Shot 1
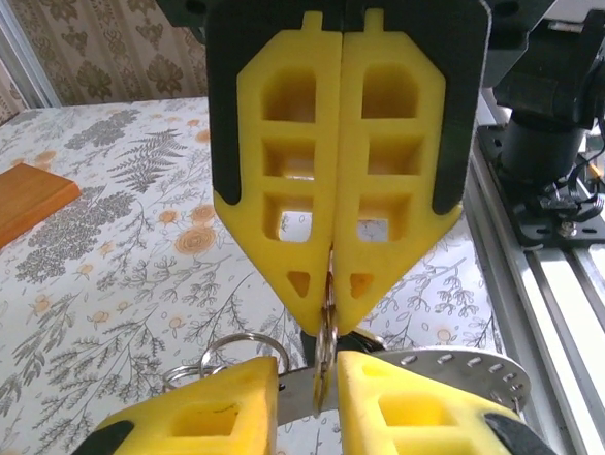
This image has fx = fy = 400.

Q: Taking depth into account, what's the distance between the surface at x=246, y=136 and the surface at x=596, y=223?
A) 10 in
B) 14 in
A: B)
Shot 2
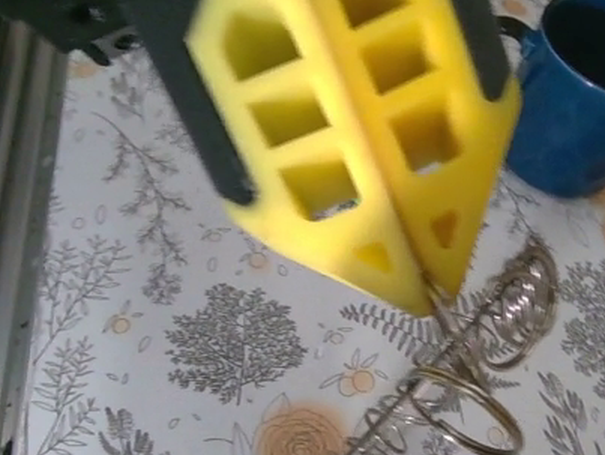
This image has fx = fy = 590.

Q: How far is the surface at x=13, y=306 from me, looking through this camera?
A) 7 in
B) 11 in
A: B)
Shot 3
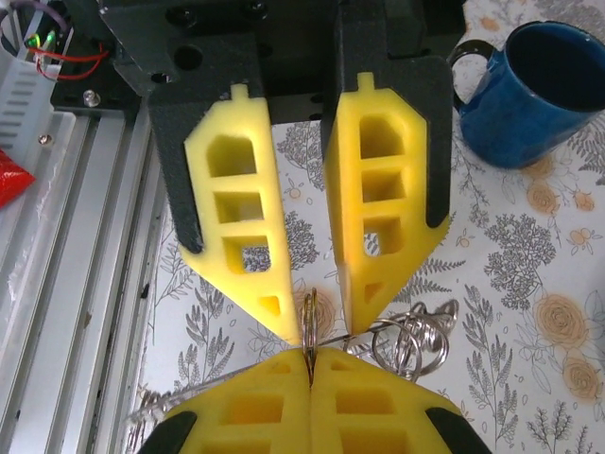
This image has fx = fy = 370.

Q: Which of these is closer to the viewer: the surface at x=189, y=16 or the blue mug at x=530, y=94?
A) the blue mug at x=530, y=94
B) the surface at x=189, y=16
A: B)
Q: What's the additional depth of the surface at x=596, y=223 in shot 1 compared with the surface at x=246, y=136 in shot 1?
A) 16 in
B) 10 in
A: B)
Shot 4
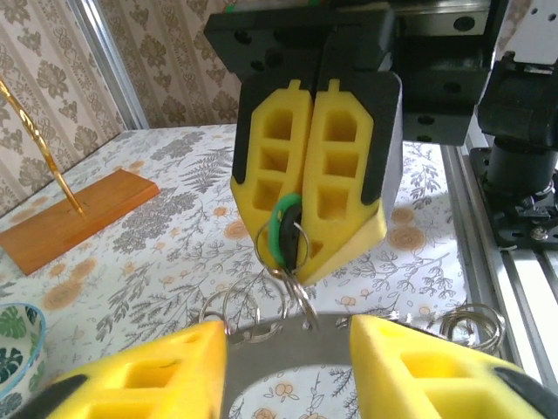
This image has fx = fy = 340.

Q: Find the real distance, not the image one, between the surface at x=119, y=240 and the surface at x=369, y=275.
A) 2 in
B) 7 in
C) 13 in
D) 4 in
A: C)
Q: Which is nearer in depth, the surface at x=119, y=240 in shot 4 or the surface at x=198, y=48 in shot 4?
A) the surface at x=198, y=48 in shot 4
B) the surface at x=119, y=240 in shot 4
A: B)
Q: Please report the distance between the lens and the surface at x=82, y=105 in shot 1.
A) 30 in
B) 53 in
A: A)
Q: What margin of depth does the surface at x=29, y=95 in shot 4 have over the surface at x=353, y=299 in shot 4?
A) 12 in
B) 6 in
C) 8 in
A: A)
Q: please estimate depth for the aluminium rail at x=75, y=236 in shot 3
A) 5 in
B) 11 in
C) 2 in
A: B)
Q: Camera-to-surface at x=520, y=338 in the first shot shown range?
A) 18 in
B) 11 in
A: B)
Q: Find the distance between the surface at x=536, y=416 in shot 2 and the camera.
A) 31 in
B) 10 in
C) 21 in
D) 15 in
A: B)
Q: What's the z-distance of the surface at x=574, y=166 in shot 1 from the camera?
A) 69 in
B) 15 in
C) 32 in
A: B)
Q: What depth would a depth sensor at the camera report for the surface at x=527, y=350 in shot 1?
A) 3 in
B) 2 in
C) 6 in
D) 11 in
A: D)
